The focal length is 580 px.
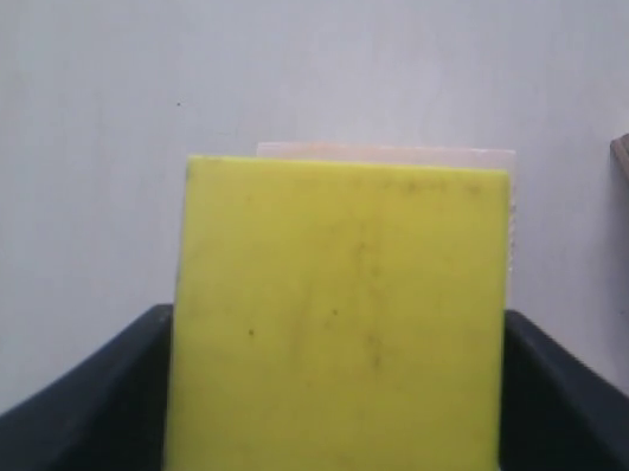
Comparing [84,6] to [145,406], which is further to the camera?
[84,6]

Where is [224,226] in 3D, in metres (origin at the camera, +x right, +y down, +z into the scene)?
(-0.015, -0.002, 0.101)

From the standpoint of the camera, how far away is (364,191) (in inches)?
3.86

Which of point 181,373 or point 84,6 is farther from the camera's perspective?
point 84,6

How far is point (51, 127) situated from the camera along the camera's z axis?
280 mm

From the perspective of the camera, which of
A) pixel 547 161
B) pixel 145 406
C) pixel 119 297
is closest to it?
pixel 145 406

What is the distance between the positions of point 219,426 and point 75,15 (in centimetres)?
24.6

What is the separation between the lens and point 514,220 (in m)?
0.244

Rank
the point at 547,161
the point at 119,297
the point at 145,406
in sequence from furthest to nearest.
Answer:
the point at 119,297, the point at 547,161, the point at 145,406

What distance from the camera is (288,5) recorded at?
262mm

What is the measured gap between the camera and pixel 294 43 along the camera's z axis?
0.262m

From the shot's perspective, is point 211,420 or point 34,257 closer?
point 211,420

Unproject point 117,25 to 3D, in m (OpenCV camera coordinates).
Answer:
(-0.093, -0.100, 0.275)

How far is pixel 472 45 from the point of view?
249 millimetres

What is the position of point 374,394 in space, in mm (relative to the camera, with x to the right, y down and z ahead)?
(9, 23, 85)

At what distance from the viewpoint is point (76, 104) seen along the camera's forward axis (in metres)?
0.278

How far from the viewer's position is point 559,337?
242 mm

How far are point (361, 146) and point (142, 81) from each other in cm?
10.8

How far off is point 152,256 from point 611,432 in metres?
0.227

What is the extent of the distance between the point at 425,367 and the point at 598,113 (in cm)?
19.1

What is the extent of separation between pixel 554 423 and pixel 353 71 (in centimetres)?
19.9

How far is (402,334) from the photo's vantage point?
0.096 m

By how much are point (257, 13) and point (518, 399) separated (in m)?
0.218
